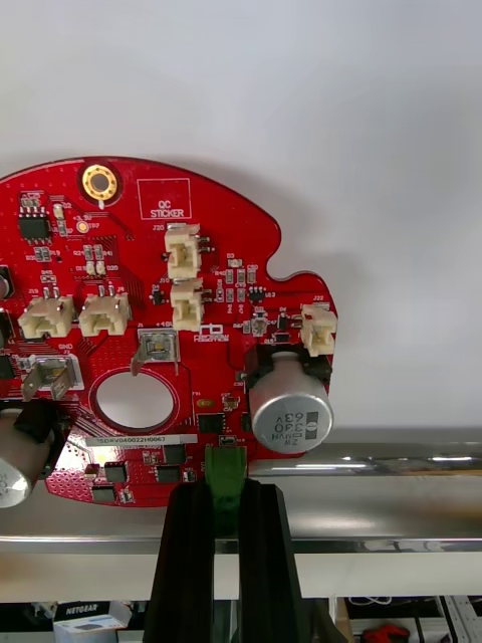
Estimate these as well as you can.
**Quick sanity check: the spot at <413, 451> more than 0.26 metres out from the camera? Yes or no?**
No

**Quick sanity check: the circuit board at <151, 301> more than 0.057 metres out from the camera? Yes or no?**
Yes

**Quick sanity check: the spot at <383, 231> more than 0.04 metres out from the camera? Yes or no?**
Yes

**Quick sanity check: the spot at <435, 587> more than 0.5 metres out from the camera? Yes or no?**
No

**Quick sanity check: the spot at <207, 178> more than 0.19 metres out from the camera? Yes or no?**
No

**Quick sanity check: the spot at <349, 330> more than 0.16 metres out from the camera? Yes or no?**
No

